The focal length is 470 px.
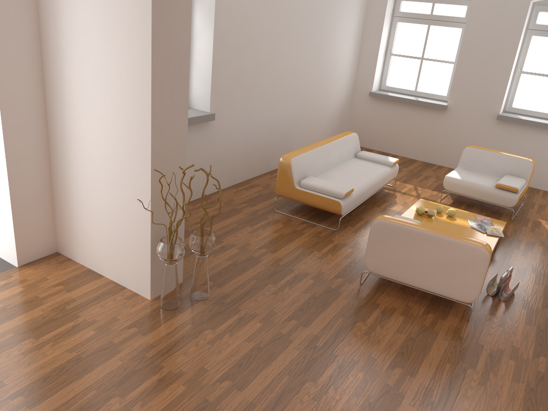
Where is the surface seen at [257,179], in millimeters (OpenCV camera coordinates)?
(-228, -358, 6412)

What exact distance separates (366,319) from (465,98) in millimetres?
5245

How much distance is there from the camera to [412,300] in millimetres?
3932

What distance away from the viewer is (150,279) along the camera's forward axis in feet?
11.5

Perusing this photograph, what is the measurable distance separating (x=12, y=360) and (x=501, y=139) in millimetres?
7133

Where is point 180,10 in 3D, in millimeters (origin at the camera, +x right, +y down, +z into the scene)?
(-594, -1234, 3001)

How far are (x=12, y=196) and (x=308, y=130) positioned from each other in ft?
15.6

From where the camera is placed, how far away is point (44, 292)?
11.5ft

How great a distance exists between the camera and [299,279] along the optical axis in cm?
407

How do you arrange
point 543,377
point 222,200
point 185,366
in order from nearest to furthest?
1. point 185,366
2. point 543,377
3. point 222,200

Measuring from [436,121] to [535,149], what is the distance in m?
1.54

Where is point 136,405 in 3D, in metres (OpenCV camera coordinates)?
(-0.76, 1.11, 2.62)

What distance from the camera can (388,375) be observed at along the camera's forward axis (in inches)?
120

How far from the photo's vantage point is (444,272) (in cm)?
365

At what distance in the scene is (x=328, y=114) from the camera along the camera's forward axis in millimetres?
7900

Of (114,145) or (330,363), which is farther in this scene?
(114,145)

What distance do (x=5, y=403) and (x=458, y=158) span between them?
718cm

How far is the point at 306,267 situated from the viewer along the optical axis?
14.0 feet

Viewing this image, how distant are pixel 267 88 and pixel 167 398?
4.36m

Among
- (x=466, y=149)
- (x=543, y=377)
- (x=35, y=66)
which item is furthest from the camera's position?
(x=466, y=149)

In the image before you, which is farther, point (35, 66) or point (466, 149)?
point (466, 149)

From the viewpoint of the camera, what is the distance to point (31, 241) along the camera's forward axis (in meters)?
3.84

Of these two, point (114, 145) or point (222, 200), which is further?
point (222, 200)
